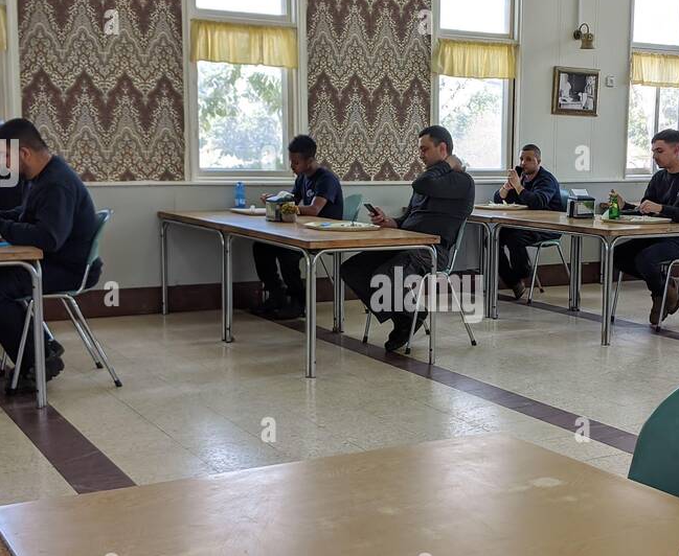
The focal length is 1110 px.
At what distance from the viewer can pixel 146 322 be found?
7680mm

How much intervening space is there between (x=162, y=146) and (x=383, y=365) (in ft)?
8.88

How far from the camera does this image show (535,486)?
5.60 feet

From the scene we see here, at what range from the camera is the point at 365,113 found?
28.5 ft

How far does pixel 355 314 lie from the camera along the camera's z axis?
26.9 feet

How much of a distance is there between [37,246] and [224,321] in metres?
1.82

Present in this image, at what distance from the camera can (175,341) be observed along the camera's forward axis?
697 cm

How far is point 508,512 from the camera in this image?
1.59 metres

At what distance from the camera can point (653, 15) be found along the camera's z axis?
33.0 ft

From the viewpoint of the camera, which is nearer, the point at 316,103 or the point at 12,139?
the point at 12,139

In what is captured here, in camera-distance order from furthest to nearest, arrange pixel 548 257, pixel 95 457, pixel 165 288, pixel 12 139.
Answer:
pixel 548 257 → pixel 165 288 → pixel 12 139 → pixel 95 457

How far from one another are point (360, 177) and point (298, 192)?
1.26 meters

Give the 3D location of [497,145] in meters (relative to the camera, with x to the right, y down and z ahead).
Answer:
(1.34, -1.12, 9.43)

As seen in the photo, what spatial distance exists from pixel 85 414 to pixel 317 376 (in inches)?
52.0

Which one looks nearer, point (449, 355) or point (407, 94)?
point (449, 355)

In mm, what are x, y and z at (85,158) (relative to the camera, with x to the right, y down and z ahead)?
(-1712, -804, 7760)

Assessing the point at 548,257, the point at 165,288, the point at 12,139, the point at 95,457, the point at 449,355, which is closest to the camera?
the point at 95,457

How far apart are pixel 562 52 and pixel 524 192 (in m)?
1.64

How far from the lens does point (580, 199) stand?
7437 millimetres

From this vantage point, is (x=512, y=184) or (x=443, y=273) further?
(x=512, y=184)

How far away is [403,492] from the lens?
1.68 metres

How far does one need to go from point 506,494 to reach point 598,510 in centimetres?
15

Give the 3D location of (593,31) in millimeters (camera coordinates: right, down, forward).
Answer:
(2214, -2140, 9665)
